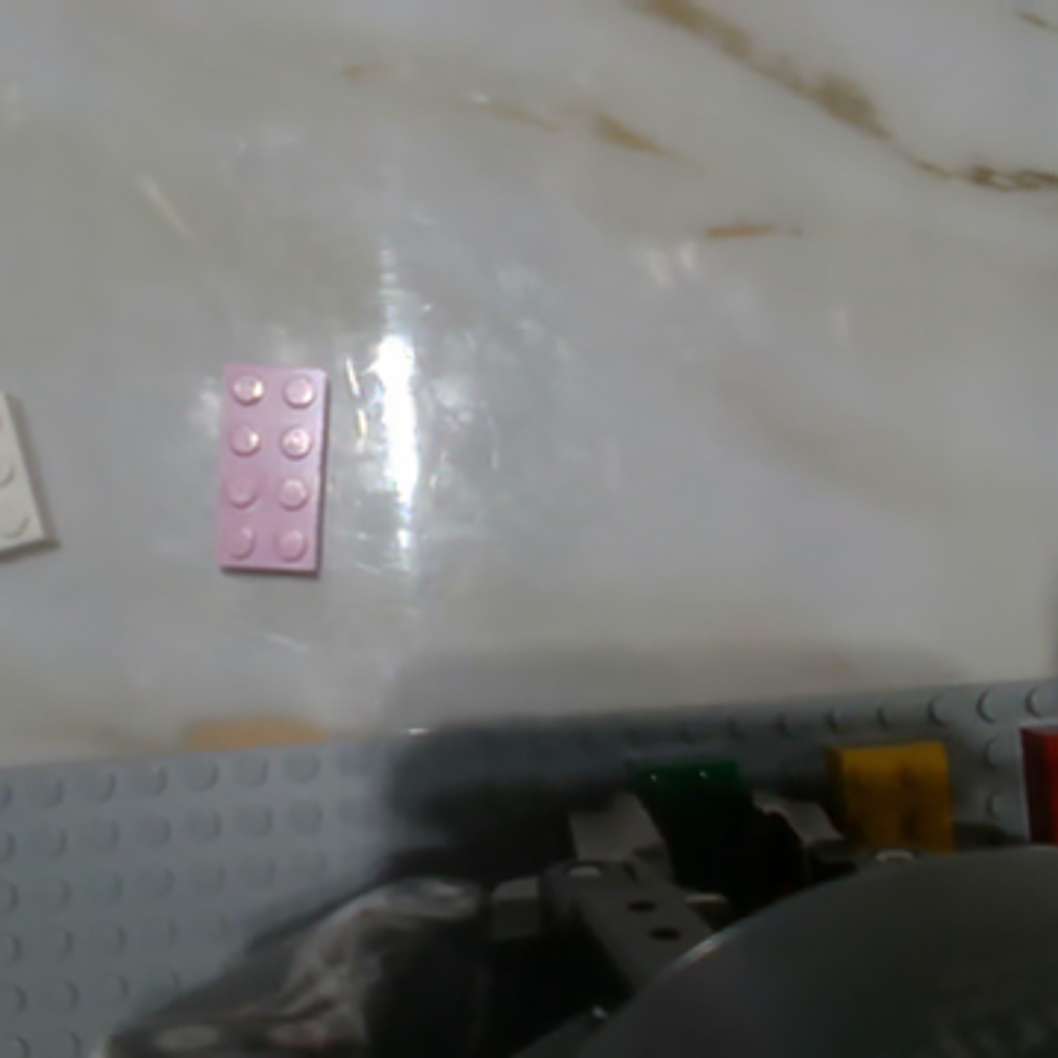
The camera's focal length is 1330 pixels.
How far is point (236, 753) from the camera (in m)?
0.21
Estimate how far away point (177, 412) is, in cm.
21.5
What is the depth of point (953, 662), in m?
0.22
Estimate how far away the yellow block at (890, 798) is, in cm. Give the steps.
Actual size: about 1.8 cm
Edge pixels: (834, 802), (952, 795)
Size in the image = sqrt((952 - 834)^2 + (802 - 795)^2) = 118 px
Distance = focal length * actual size / size in the image = 1330 * 1.8 / 118 = 20.3 cm
